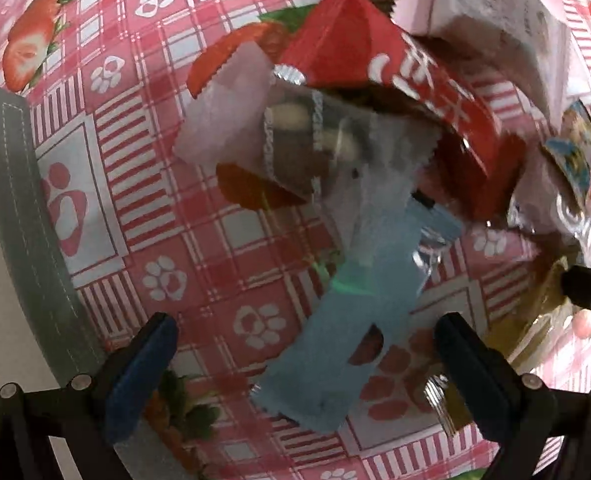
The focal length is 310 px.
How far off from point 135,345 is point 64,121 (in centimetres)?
9.8

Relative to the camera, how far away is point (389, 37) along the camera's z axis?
0.224 feet

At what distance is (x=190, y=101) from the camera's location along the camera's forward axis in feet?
0.31

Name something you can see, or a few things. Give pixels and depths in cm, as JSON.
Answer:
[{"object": "blue packet", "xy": [353, 316], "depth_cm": 9.6}, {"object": "tablecloth", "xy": [123, 167], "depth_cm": 9.8}]

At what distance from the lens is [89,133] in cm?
9.7

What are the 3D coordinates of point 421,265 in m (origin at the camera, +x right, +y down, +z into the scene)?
(0.041, 0.009, 0.093)

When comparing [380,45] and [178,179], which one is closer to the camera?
[380,45]

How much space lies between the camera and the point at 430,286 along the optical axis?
99mm

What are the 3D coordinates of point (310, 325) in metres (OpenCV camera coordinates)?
(0.005, 0.028, 0.097)

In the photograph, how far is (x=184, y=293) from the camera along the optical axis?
0.10 meters

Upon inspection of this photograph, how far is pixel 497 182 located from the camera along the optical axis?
83mm

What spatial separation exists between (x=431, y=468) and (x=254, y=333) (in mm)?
113

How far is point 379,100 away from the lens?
0.08 metres

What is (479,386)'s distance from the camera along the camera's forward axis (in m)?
0.07

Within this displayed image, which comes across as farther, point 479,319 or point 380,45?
point 479,319

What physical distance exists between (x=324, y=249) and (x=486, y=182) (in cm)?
5.7

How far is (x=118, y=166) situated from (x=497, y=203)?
5.37 inches
